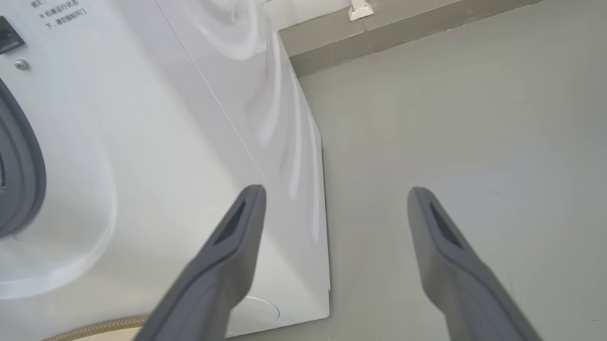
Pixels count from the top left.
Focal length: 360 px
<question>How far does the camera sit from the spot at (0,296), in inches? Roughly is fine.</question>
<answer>Estimated at 17 in.</answer>
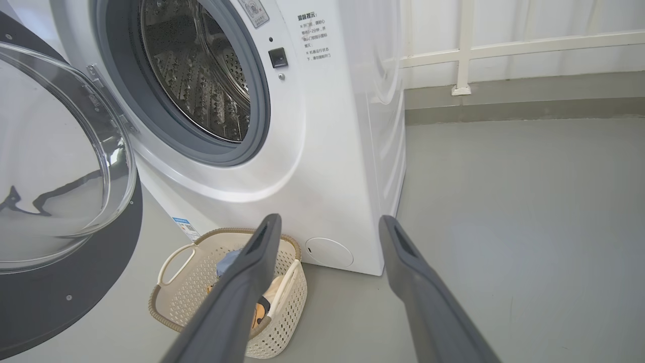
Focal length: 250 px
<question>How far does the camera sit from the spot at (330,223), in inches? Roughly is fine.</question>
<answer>Estimated at 18 in.</answer>
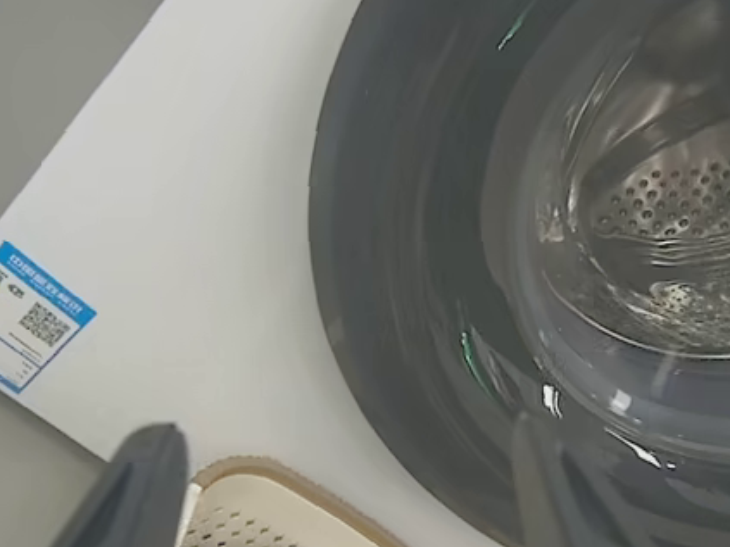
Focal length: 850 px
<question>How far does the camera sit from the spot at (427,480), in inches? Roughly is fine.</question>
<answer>Estimated at 20 in.</answer>
